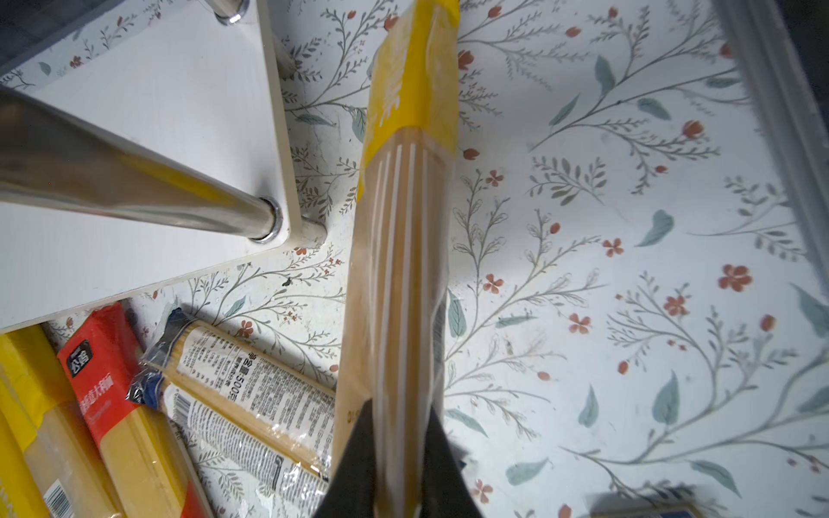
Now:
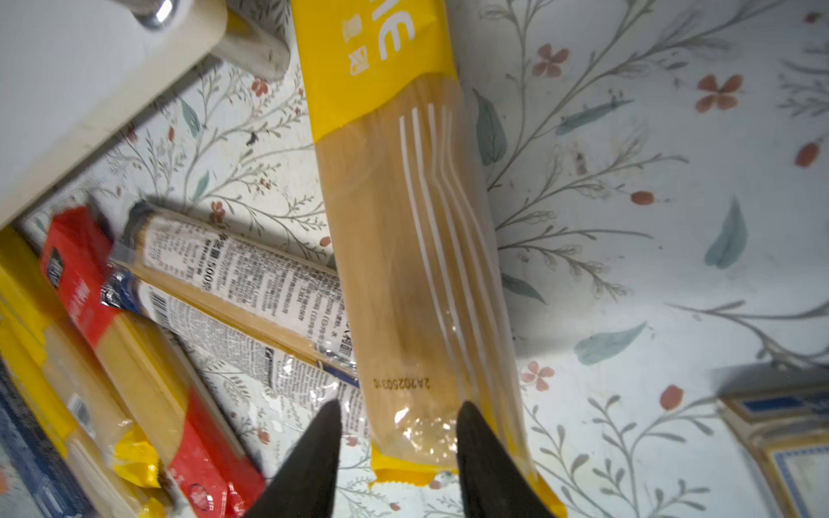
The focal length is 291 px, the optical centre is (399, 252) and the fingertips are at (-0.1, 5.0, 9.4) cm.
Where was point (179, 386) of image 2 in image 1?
[178, 481]
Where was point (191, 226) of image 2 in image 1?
[224, 342]
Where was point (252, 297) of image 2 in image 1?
[272, 411]
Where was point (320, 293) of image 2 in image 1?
[328, 415]
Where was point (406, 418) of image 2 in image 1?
out of view
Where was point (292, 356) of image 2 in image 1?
[298, 465]
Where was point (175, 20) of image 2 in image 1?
[276, 238]
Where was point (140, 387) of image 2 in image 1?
[142, 481]
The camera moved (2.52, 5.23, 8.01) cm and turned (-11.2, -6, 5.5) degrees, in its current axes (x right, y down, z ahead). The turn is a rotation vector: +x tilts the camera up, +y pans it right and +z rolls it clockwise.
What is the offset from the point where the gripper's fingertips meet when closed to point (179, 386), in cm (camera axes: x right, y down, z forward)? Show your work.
In image 1: (178, 481)
Lens distortion: small
Without the rotation = (178, 481) rotated by (11.2, 6, -5.5) degrees = (261, 405)
Disparity in x = 261 - 179 = 82 px
Pixels from centre = 261 - 399 = -138 px
Depth = (focal length * move right - pixels from centre * move ahead) / disparity = (291 * 2.52 - (-138) * 8.01) / 82 = (733.32 - (-1105.38)) / 82 = 1838.7 / 82 = 22.4 cm
Right of the camera ≈ -17.0 cm
Down from the camera ≈ 9.7 cm
Offset = (right, down, depth) - fingertips = (-17.0, 9.7, 22.4) - (-0.1, 5.0, 9.4) = (-16.9, 4.7, 13.0) cm
Between the fingers? no
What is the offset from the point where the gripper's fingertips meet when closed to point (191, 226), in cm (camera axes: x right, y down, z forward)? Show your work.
In image 1: (224, 342)
Lens distortion: small
Without the rotation = (224, 342) rotated by (11.2, 6, -5.5) degrees = (275, 293)
Disparity in x = 275 - 191 = 84 px
Pixels from centre = 275 - 399 = -124 px
Depth = (focal length * move right - pixels from centre * move ahead) / disparity = (291 * 2.52 - (-124) * 8.01) / 84 = (733.32 - (-993.24)) / 84 = 1726.56 / 84 = 20.6 cm
Right of the camera ≈ -14.8 cm
Down from the camera ≈ -1.7 cm
Offset = (right, down, depth) - fingertips = (-14.8, -1.7, 20.6) - (-0.1, 5.0, 9.4) = (-14.7, -6.7, 11.2) cm
Between the fingers? no
